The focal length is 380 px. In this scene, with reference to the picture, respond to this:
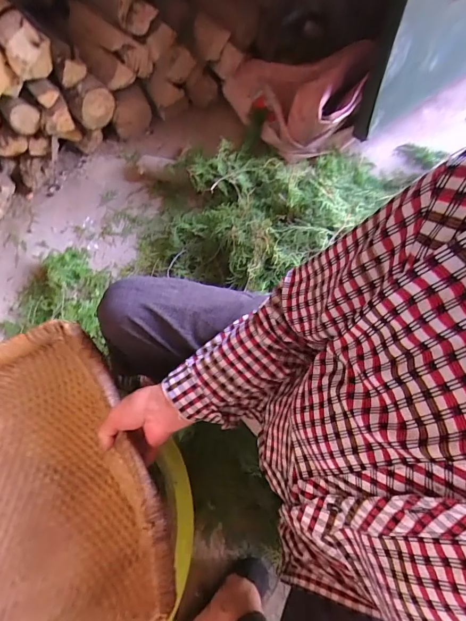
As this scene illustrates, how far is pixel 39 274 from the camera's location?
0.94m

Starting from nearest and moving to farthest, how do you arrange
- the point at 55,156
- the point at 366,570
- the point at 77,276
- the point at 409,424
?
the point at 409,424
the point at 366,570
the point at 77,276
the point at 55,156

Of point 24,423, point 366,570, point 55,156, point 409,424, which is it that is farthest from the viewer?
point 55,156

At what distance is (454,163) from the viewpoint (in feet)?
0.68

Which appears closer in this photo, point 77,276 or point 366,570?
point 366,570

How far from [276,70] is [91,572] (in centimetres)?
122.1

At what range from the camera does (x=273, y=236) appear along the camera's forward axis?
2.519ft

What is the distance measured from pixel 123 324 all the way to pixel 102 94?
79.3cm

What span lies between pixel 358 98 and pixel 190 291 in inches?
30.44

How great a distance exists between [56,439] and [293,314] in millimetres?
424

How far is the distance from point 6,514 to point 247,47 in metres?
1.44

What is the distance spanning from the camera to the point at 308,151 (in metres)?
1.01

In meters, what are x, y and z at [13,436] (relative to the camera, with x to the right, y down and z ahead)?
(-0.327, 0.188, 0.559)

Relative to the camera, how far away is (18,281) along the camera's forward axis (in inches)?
36.63

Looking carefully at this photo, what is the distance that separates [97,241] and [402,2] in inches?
38.07

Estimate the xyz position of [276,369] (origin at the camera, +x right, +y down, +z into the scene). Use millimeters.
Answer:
(48, 66, 417)

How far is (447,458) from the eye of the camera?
0.21 metres

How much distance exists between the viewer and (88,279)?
3.024 ft

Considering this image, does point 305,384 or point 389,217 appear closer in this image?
point 389,217

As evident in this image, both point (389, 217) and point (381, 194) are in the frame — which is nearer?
point (389, 217)

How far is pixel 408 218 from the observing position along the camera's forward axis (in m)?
0.23

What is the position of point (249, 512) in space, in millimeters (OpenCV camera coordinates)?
(31, 387, 717)

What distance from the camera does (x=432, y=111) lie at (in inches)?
44.33
